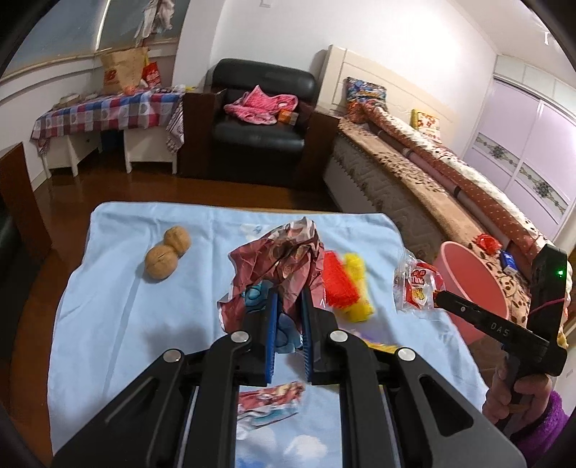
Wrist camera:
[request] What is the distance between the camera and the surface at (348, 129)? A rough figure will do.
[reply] Somewhere near 1216 millimetres.
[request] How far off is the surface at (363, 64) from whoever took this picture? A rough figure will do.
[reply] Approximately 1368 millimetres.
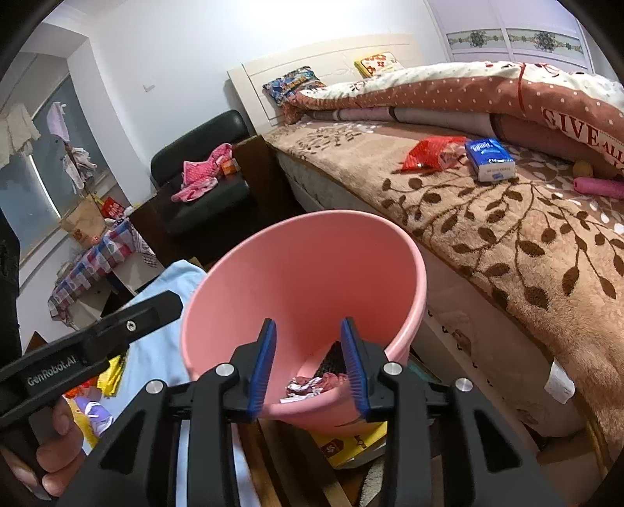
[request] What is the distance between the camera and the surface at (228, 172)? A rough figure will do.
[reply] Somewhere near 1416 millimetres.
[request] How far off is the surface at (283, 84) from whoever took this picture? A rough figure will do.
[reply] Approximately 1343 millimetres.
